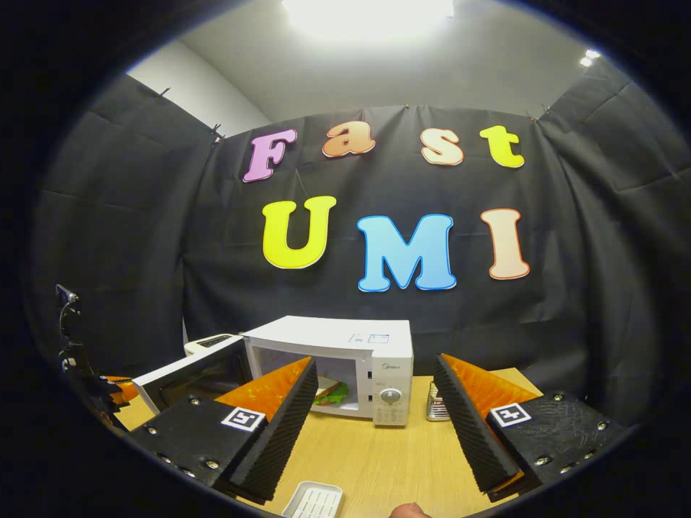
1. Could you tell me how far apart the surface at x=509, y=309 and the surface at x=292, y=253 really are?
846 millimeters
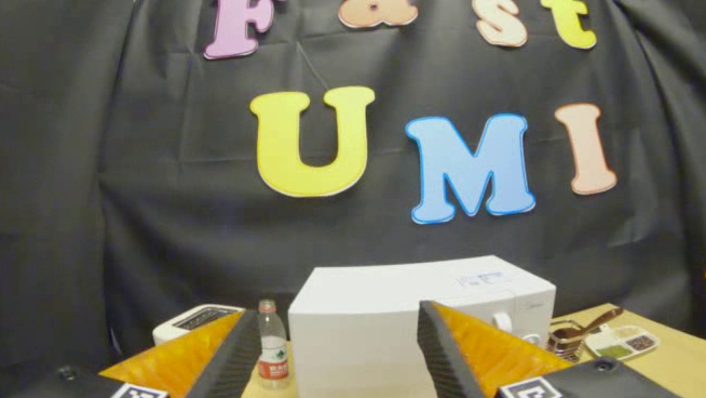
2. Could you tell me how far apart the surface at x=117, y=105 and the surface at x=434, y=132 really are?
1007 millimeters
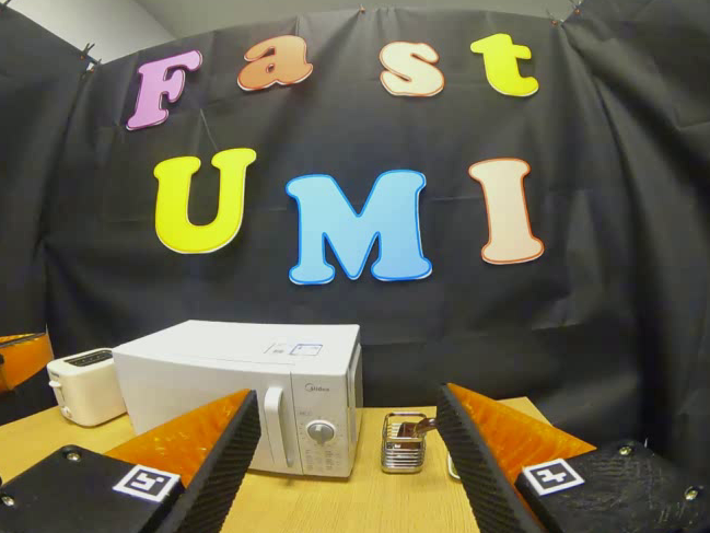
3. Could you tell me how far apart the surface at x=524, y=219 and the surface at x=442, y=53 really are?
612 millimeters
